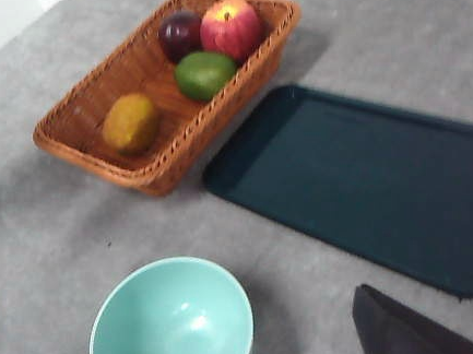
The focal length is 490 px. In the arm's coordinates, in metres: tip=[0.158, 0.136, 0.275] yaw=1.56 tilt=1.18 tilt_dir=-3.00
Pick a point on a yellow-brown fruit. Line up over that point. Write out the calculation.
Yellow-brown fruit: at (131, 120)
Going straight down, the gripper lands: below the image
Error right in the image ~ -0.114 m
Error up in the image ~ 0.343 m
Image right, in the arm's axes = (cos(yaw), sin(yaw)) = (cos(1.56), sin(1.56)) = (0.011, 1.000)
Image up, in the arm's axes = (-sin(yaw), cos(yaw)) = (-1.000, 0.011)
Move = error right * image right + error up * image up = -0.114 * (0.011, 1.000) + 0.343 * (-1.000, 0.011) = (-0.344, -0.110) m
New position = tip + move = (0.158, 0.136) + (-0.344, -0.110) = (-0.186, 0.026) m
Length of the move = sqrt((-0.344)**2 + (-0.110)**2) = 0.361 m
Lined up before the move (within 0.02 m)? 0.361 >= 0.02, so no
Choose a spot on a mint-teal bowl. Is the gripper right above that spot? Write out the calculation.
Mint-teal bowl: at (172, 340)
Going straight down, the gripper lands: below the image
Error right in the image ~ -0.089 m
Error up in the image ~ 0.123 m
Image right, in the arm's axes = (cos(yaw), sin(yaw)) = (cos(1.56), sin(1.56)) = (0.011, 1.000)
Image up, in the arm's axes = (-sin(yaw), cos(yaw)) = (-1.000, 0.011)
Move = error right * image right + error up * image up = -0.089 * (0.011, 1.000) + 0.123 * (-1.000, 0.011) = (-0.124, -0.088) m
New position = tip + move = (0.158, 0.136) + (-0.124, -0.088) = (0.034, 0.048) m
Length of the move = sqrt((-0.124)**2 + (-0.088)**2) = 0.152 m
Lined up (within 0.02 m)? 0.152 >= 0.02, so no
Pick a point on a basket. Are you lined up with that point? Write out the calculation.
Basket: at (165, 167)
Going straight down, the gripper lands: below the image
Error right in the image ~ -0.076 m
Error up in the image ~ 0.261 m
Image right, in the arm's axes = (cos(yaw), sin(yaw)) = (cos(1.56), sin(1.56)) = (0.011, 1.000)
Image up, in the arm's axes = (-sin(yaw), cos(yaw)) = (-1.000, 0.011)
Move = error right * image right + error up * image up = -0.076 * (0.011, 1.000) + 0.261 * (-1.000, 0.011) = (-0.262, -0.073) m
New position = tip + move = (0.158, 0.136) + (-0.262, -0.073) = (-0.104, 0.063) m
Length of the move = sqrt((-0.262)**2 + (-0.073)**2) = 0.272 m
Lined up (within 0.02 m)? 0.272 >= 0.02, so no
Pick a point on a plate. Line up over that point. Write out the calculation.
Plate: at (359, 186)
Going straight down, the gripper lands: below the image
Error right in the image ~ 0.085 m
Error up in the image ~ 0.241 m
Image right, in the arm's axes = (cos(yaw), sin(yaw)) = (cos(1.56), sin(1.56)) = (0.011, 1.000)
Image up, in the arm's axes = (-sin(yaw), cos(yaw)) = (-1.000, 0.011)
Move = error right * image right + error up * image up = 0.085 * (0.011, 1.000) + 0.241 * (-1.000, 0.011) = (-0.240, 0.088) m
New position = tip + move = (0.158, 0.136) + (-0.240, 0.088) = (-0.082, 0.224) m
Length of the move = sqrt((-0.240)**2 + 0.088**2) = 0.256 m
Lined up before the move (within 0.02 m)? 0.256 >= 0.02, so no
